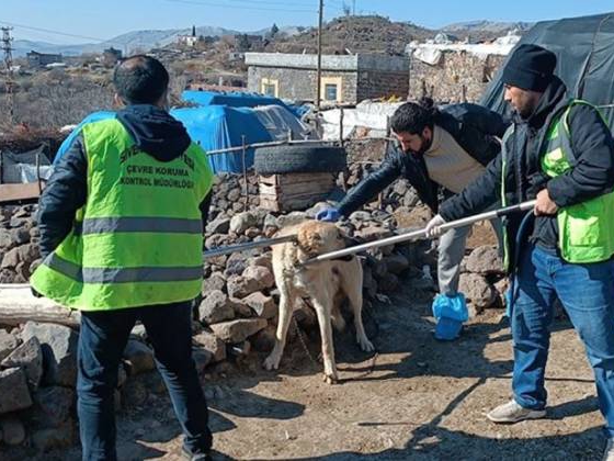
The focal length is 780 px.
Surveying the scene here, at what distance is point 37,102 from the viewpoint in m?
43.6

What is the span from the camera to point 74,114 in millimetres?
39287

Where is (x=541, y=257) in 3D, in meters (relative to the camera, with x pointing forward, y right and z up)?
(3.86, 1.15, -0.13)

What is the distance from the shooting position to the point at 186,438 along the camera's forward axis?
12.5ft

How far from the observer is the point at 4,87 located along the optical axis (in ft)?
201

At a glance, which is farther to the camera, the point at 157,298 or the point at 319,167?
the point at 319,167

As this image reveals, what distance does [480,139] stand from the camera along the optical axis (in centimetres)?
537

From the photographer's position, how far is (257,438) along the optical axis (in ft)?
14.2

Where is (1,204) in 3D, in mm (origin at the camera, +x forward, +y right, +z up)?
(15127, -5911, 499)

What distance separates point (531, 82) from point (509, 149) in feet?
1.30

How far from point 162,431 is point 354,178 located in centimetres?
1035

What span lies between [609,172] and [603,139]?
149 mm

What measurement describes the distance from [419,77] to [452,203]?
26.5 metres

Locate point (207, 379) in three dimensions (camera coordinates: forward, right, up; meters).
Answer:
(5.04, -0.64, -0.96)

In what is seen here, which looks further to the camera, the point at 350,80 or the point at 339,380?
the point at 350,80

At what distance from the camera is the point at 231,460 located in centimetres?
407

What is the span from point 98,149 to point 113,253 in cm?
43

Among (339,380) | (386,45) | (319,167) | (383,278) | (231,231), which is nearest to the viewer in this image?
(339,380)

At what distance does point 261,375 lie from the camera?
5288 millimetres

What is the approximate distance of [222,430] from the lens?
14.5 ft

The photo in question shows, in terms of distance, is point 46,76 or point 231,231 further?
point 46,76

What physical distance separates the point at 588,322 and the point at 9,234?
34.4 ft

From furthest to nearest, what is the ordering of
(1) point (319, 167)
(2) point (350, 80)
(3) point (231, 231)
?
1. (2) point (350, 80)
2. (1) point (319, 167)
3. (3) point (231, 231)
